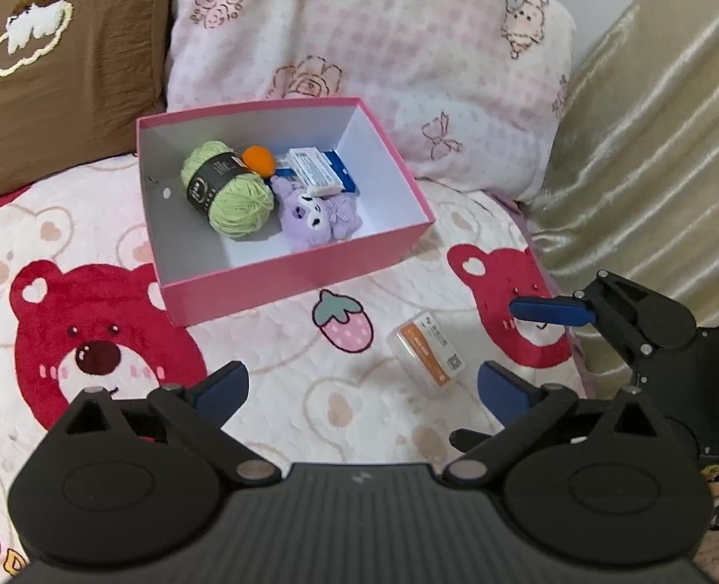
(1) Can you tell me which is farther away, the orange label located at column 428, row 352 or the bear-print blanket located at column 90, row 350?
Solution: The orange label, it's more distant.
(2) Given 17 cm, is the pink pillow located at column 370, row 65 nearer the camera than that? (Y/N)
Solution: N
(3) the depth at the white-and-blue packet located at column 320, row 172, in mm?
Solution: 413 mm or so.
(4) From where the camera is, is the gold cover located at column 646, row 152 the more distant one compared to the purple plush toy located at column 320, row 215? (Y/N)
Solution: Y
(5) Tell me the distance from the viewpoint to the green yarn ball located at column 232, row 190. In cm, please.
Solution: It's 34.3 cm away.
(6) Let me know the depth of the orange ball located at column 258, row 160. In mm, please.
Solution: 392 mm or so.
